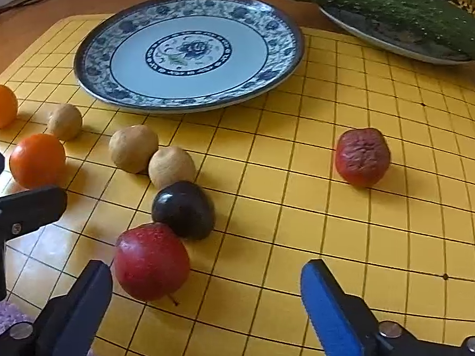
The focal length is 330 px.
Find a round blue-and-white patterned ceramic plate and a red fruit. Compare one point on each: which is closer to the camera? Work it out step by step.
Round blue-and-white patterned ceramic plate: at (196, 51), depth ≈ 24.0 cm
Red fruit: at (152, 262), depth ≈ 12.1 cm
Depths: 12.1 < 24.0
Closer to the camera: red fruit
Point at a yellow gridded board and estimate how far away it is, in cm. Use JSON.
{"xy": [439, 247], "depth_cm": 13.7}
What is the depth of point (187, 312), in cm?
13.3
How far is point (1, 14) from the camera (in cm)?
40.3
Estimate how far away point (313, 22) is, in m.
0.277
